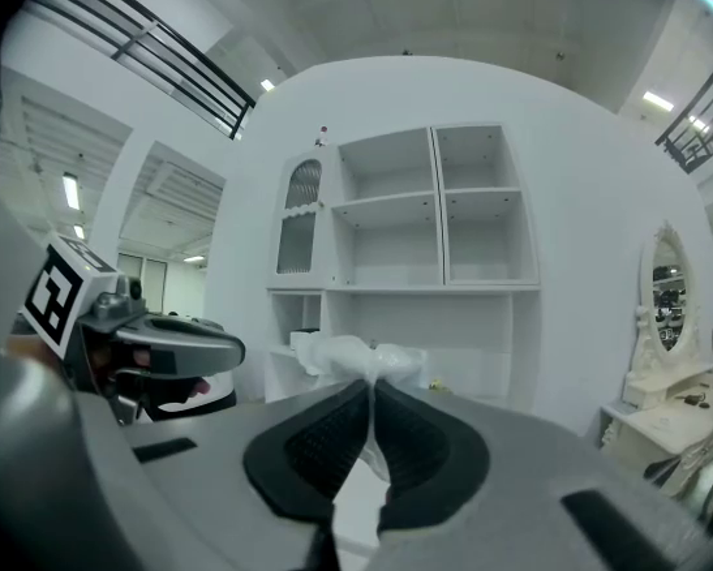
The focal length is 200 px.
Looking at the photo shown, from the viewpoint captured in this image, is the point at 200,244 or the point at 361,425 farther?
the point at 200,244

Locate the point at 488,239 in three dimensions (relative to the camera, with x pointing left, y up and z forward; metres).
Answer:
(-0.551, 0.197, 0.710)

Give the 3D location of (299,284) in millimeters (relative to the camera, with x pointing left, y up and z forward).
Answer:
(220, 3, 742)

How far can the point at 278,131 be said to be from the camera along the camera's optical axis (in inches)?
55.98

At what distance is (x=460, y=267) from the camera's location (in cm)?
75.1

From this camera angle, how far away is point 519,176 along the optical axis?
0.476m

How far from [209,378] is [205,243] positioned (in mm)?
4561

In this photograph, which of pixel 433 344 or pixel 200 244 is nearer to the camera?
pixel 433 344

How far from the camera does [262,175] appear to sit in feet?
4.529

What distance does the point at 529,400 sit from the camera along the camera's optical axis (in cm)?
42.0

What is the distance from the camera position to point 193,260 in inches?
192.18

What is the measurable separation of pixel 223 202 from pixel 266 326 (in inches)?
60.59

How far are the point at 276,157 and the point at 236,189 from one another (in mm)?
516

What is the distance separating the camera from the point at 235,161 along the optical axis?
1678mm

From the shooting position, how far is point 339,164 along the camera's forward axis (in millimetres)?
811

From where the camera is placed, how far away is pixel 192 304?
486.1cm

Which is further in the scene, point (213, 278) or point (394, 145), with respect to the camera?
point (213, 278)

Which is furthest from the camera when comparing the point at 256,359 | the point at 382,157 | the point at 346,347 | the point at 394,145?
the point at 256,359

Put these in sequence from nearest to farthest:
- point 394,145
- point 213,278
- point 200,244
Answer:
point 394,145
point 213,278
point 200,244

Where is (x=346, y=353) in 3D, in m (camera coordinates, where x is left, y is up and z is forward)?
(0.006, -0.040, 0.111)

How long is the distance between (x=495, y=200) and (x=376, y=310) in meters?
0.660

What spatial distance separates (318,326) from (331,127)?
4.300ft

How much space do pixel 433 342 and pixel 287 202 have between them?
0.887m
